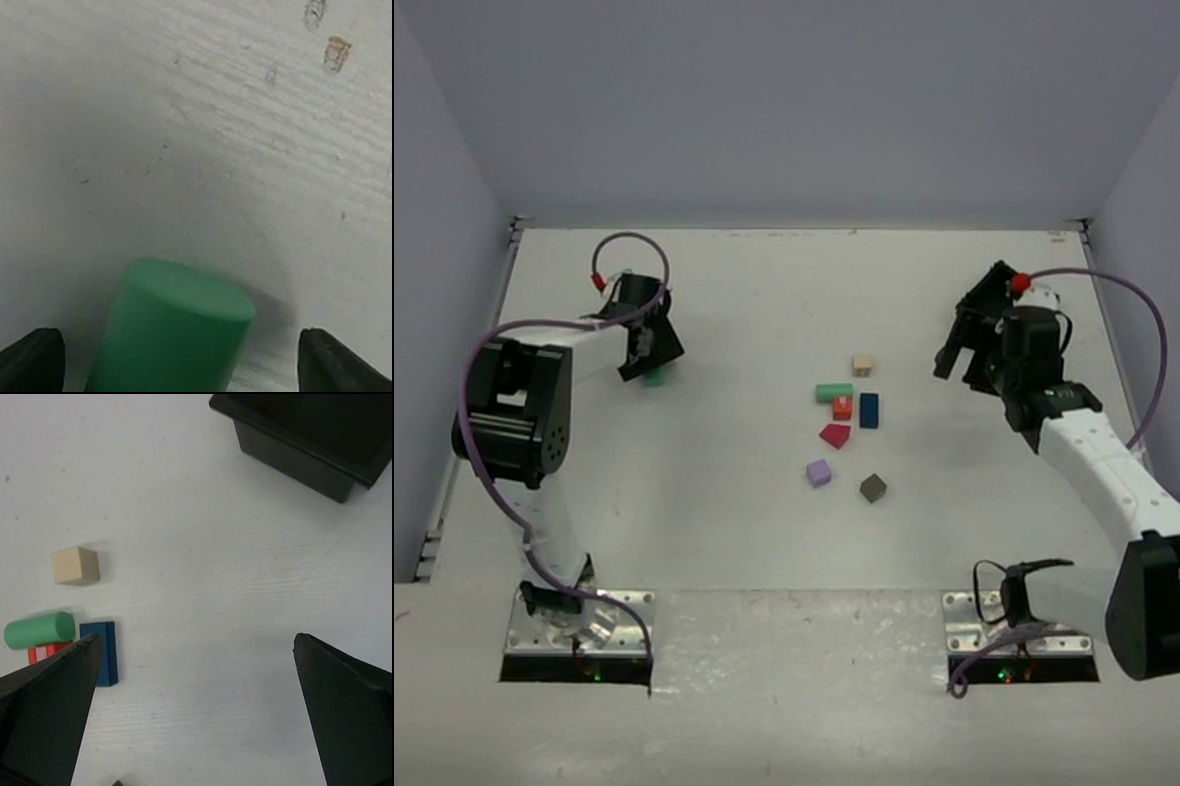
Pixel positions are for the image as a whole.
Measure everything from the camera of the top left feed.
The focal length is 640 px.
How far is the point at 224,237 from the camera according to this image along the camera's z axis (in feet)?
0.491

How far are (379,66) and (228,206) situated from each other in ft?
0.154

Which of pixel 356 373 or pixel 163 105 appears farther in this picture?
pixel 163 105

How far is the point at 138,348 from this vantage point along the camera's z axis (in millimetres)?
126

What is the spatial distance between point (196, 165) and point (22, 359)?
57 mm

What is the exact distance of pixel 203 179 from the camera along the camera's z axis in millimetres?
147

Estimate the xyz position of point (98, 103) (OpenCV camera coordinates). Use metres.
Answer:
(-0.021, -0.020, 0.141)

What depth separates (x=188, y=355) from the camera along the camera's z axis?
125 mm

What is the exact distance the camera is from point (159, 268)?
141mm

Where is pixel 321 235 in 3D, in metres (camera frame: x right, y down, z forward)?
(0.030, 0.010, 0.153)

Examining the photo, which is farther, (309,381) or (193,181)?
(193,181)

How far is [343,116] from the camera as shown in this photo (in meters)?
0.149

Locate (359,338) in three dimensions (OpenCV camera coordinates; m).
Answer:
(0.042, 0.037, 0.160)

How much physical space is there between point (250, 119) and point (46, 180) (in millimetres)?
47

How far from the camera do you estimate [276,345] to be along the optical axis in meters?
0.157

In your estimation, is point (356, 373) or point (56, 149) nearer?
point (356, 373)

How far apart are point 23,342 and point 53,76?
0.056 m

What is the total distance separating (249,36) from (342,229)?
50 mm

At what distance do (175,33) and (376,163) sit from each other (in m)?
0.055

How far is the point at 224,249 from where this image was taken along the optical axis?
0.493ft

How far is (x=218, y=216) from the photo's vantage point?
0.488ft
